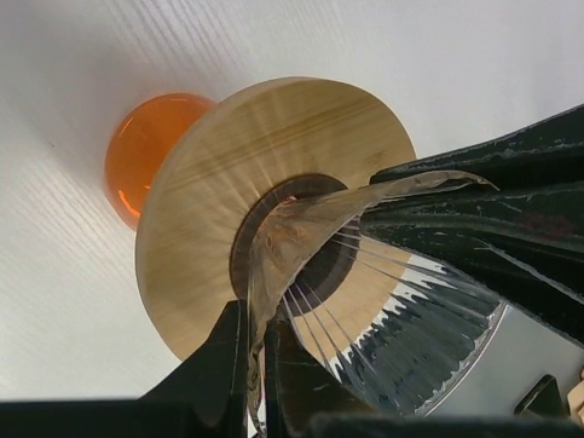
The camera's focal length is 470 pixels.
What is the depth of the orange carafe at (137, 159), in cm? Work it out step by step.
True span: about 7.2 cm
Edges: (111, 201), (179, 93)
Apparent span = sqrt((179 - 111)^2 + (201 - 93)^2) = 128 px
Distance = focal length * true span / apparent span = 470 * 7.2 / 128 = 26.4 cm
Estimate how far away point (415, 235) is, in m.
0.142
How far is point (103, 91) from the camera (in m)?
0.247
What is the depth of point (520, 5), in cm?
37.3
